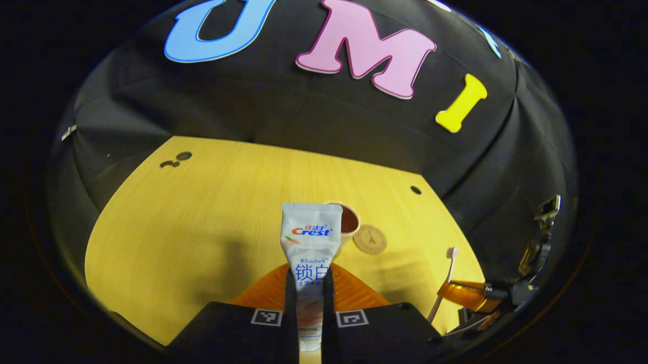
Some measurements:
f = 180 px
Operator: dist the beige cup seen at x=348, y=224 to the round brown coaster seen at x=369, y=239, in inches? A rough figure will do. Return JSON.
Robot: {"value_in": 5}
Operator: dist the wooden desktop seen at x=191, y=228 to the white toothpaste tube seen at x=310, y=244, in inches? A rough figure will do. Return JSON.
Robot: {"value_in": 11}
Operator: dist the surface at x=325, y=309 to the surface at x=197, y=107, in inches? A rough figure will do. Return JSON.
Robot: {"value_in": 24}
